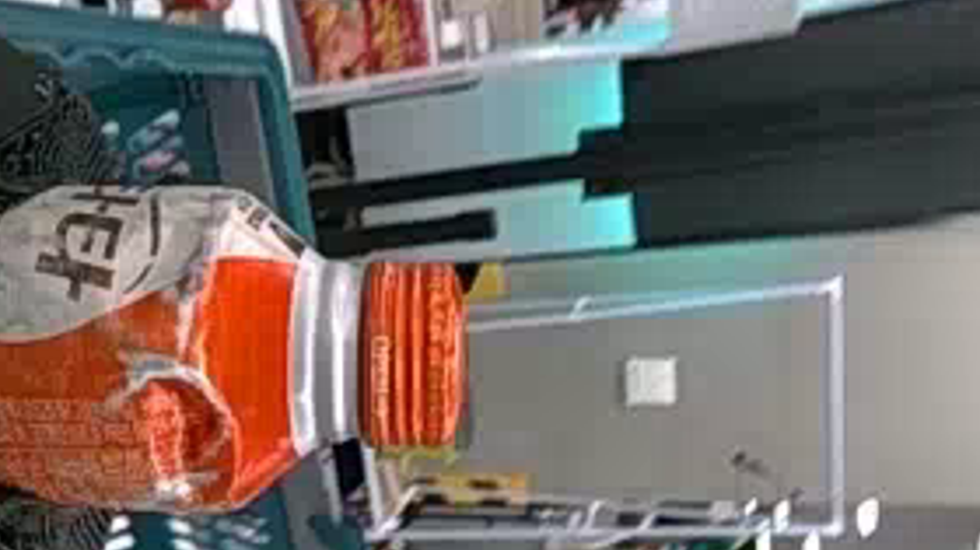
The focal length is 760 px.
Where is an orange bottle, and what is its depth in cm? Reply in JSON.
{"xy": [92, 345], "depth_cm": 13.0}
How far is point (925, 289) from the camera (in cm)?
177.3
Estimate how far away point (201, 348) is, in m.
0.128
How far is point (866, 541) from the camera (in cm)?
498.6
